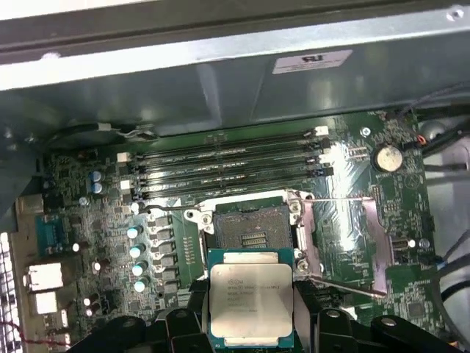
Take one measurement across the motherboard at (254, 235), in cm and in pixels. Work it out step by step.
True span ≈ 30.8 cm
Edges: (39, 255), (431, 220)
Span in pixels = √((431 − 39)² + (255 − 220)²) = 394 px
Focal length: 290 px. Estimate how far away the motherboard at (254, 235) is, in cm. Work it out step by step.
Depth = focal length × true span / span in pixels = 290 × 30.8 / 394 = 22.7 cm
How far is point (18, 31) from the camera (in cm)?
8.1
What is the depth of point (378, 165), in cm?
22.8
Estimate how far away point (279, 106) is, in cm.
19.4
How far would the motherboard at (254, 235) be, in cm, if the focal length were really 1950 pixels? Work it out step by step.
Depth = focal length × true span / span in pixels = 1950 × 30.8 / 394 = 152.4 cm
